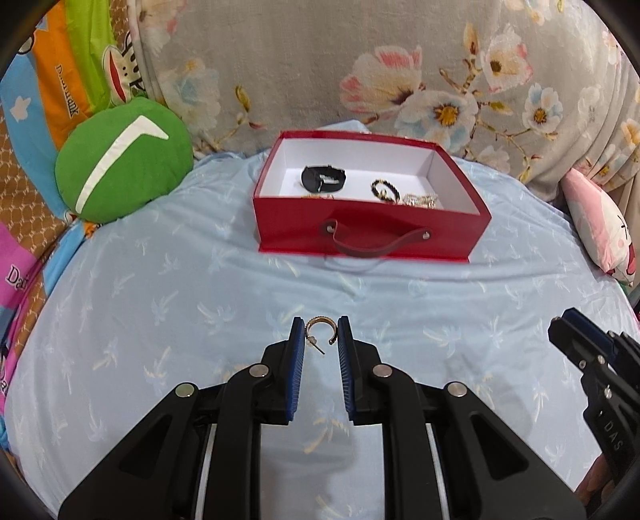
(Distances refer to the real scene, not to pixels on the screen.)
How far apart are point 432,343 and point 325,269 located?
0.523ft

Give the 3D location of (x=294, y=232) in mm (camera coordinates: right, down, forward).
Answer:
(-33, -35, 317)

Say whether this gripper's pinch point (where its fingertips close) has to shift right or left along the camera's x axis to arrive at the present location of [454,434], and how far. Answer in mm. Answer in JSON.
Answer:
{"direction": "right", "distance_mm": 37}

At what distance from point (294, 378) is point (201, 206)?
1.396ft

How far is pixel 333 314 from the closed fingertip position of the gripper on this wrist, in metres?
0.14

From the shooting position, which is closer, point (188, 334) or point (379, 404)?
point (379, 404)

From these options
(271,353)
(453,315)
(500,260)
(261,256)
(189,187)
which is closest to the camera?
(271,353)

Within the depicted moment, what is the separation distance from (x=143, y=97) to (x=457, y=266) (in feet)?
2.58

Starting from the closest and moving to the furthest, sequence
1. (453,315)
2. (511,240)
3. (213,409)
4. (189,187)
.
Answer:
1. (213,409)
2. (453,315)
3. (511,240)
4. (189,187)

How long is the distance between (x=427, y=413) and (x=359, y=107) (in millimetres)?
572

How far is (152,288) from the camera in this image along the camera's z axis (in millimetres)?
280

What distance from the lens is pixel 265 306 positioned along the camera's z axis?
27.5cm

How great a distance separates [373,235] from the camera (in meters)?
0.31

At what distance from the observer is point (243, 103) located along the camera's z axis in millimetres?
455

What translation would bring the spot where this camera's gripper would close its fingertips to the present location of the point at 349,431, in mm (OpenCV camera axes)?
(26, 118, 49)

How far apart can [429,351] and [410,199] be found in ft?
0.97

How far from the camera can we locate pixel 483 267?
33.2 cm

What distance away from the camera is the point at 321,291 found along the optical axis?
28.9cm

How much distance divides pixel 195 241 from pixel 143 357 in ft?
0.64

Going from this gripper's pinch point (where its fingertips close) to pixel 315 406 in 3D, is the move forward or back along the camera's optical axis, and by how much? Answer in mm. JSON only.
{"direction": "forward", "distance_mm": 66}

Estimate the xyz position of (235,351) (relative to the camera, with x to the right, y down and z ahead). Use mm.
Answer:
(-87, 95, 232)

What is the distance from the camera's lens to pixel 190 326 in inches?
9.74

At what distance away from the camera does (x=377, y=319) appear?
266 millimetres

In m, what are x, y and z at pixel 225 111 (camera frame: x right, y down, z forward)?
(-0.220, -0.345, 0.467)

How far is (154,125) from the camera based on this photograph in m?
0.41

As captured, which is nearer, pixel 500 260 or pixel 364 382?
pixel 364 382

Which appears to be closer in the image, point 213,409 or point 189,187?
point 213,409
